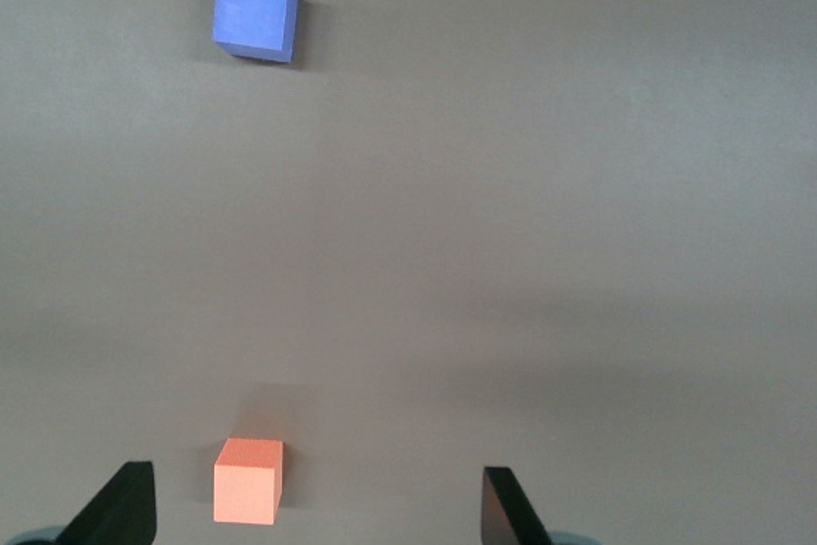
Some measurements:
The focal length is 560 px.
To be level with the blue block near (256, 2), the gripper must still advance 32.7 centimetres.
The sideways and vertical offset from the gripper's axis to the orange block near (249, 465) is 9.7 centimetres to the left and 17.7 centimetres down.
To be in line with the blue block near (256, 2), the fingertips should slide 7.2 centimetres to the left.
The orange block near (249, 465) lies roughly 42.6 centimetres from the fingertips.
